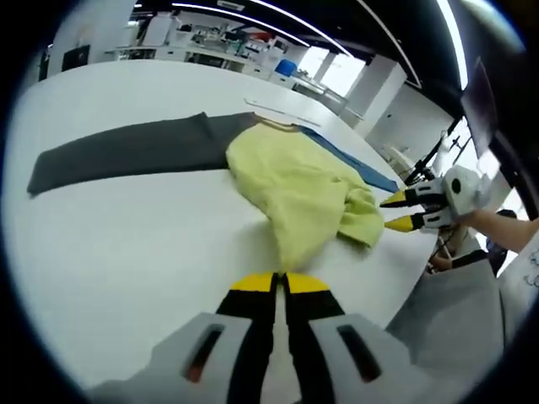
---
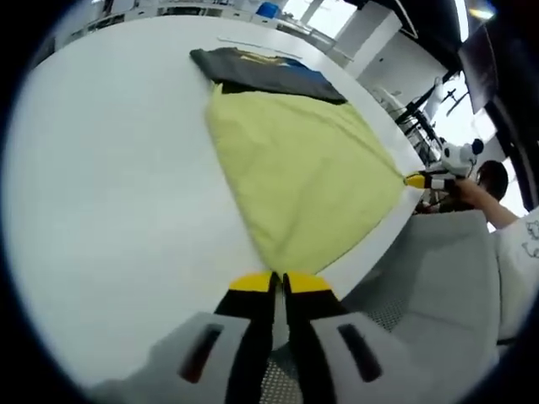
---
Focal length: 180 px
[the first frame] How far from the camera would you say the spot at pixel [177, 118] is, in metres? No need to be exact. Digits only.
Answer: 0.27
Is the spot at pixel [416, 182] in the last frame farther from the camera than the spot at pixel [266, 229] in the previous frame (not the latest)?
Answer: Yes
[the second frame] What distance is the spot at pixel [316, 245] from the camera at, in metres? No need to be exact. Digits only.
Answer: 0.16
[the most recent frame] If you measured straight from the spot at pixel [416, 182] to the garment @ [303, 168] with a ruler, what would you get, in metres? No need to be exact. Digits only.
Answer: 0.30
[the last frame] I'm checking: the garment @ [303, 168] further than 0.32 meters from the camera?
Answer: No
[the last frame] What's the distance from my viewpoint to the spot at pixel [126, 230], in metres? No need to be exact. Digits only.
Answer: 0.10
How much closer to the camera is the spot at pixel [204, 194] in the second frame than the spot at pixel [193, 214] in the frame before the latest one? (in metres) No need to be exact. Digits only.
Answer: 0.03
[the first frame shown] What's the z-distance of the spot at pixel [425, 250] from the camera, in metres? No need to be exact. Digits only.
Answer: 0.33
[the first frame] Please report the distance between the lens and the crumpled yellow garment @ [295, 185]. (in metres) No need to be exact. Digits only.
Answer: 0.26
